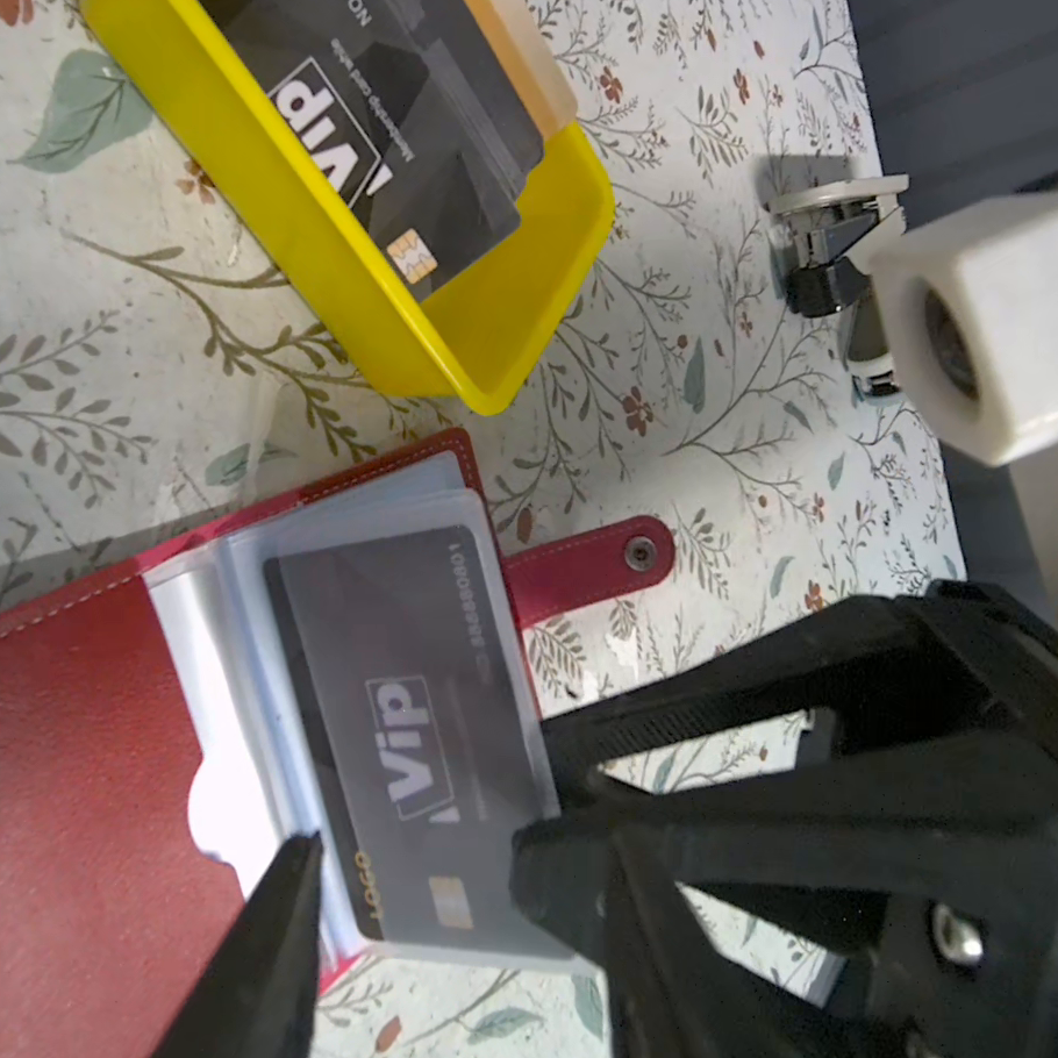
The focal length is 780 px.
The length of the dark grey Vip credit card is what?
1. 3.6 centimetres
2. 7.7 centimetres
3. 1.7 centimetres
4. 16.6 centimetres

2

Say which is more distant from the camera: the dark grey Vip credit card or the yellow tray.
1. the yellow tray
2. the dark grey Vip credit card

1

